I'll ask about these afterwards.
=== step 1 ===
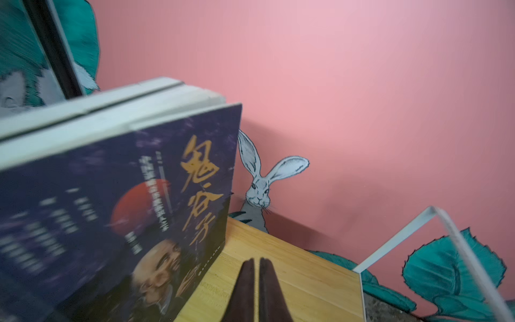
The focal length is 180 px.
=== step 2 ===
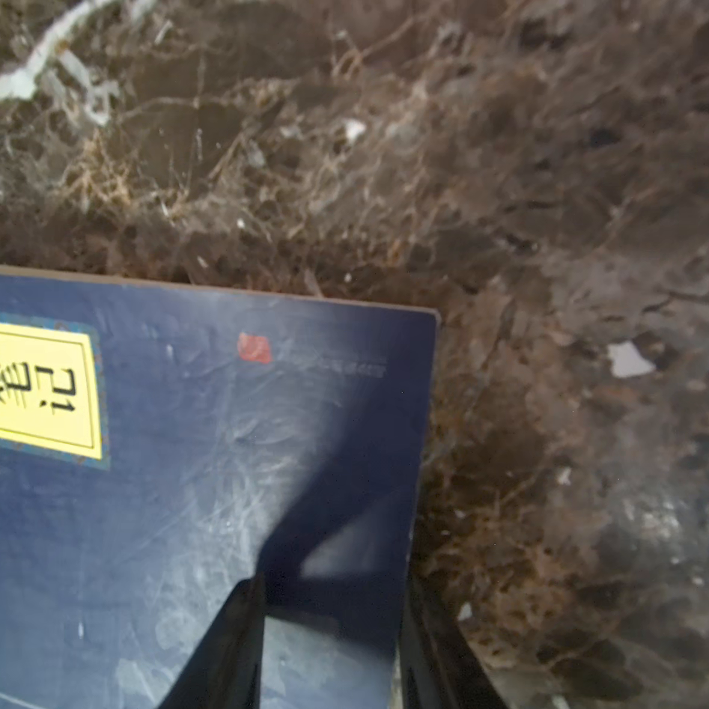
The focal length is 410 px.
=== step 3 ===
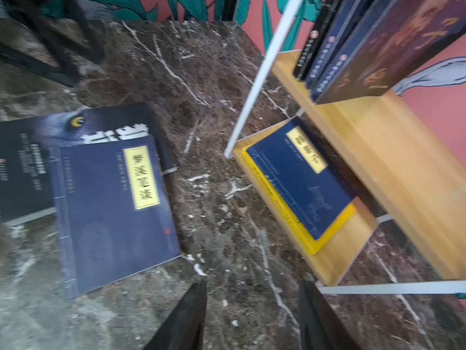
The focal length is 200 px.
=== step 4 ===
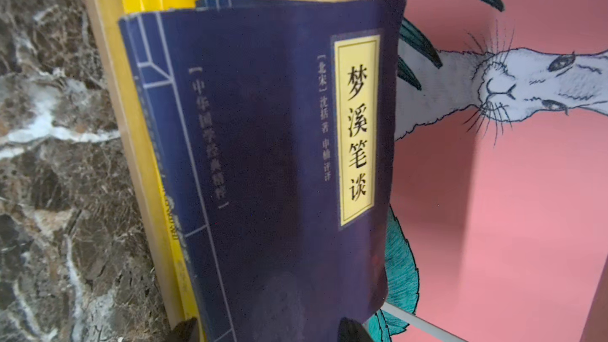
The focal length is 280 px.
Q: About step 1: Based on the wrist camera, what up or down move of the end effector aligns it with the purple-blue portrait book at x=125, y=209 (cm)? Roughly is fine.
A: In tool coordinates, the vertical delta from the gripper's pointing axis to the purple-blue portrait book at x=125, y=209 is 2 centimeters up.
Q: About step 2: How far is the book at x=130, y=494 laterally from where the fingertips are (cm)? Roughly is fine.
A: Seen from the wrist camera, the book at x=130, y=494 is offset from the fingertips by 5 centimeters to the left.
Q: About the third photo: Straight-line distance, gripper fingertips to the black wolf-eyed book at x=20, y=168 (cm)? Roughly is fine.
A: Distance from the fingertips to the black wolf-eyed book at x=20, y=168: 35 centimeters.
